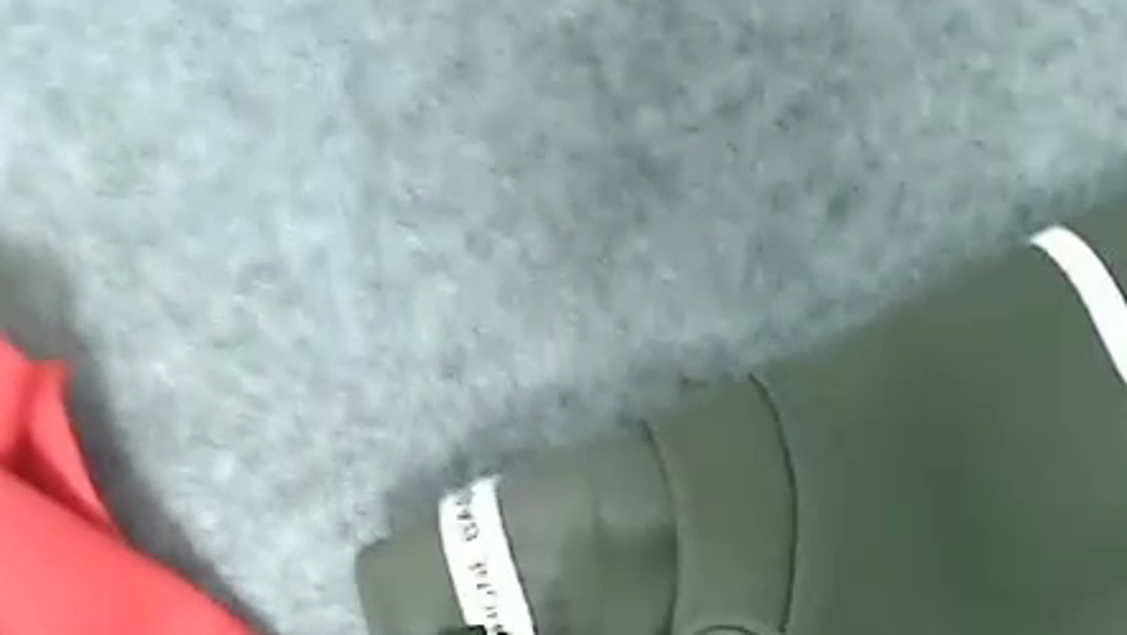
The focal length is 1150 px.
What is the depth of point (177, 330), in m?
0.20
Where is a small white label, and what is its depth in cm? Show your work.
Pixel: (478, 569)
Edges: (451, 574), (512, 558)
Size in pixels = sqrt((512 - 451)^2 + (574 - 558)^2) = 63 px
Real size: about 1.1 cm
Distance = focal length * real size / size in pixels = 1150 * 1.1 / 63 = 20.1 cm
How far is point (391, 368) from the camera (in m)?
0.20
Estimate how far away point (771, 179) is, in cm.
19.2
